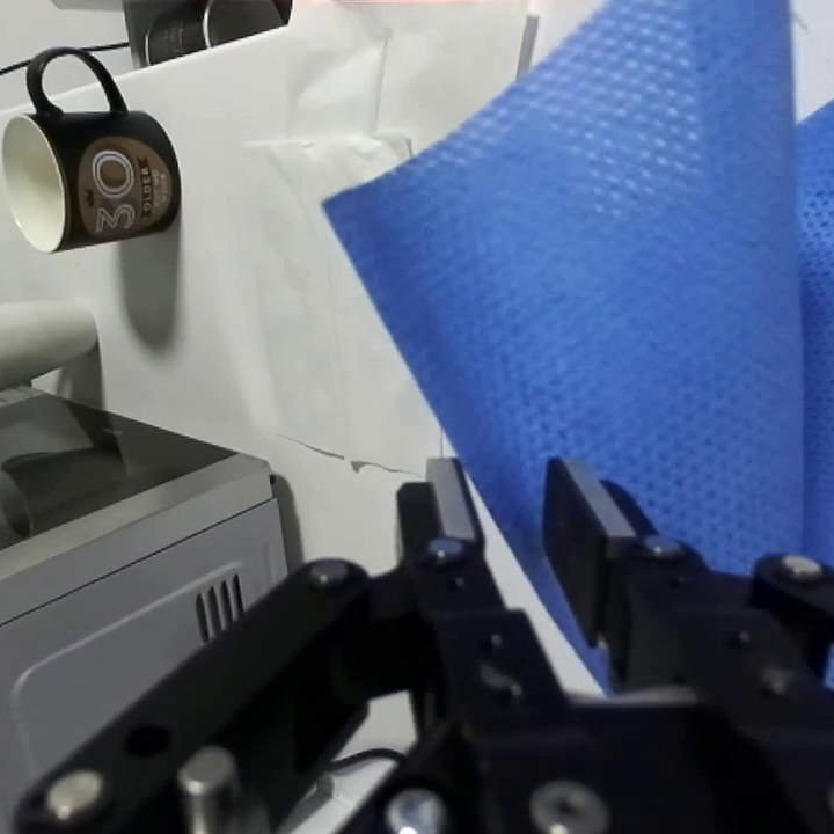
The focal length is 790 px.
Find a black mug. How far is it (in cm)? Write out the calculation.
Location: (87, 160)
Edge pixels: (2, 159), (163, 130)
Size in the image = sqrt((163 - 2)^2 + (159 - 130)^2) = 164 px
Actual size ≈ 11.1 cm
Distance = focal length * actual size / size in the image = 790 * 11.1 / 164 = 53.5 cm
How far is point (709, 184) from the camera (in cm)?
17.8
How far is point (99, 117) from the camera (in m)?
0.54
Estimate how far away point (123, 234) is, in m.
0.56
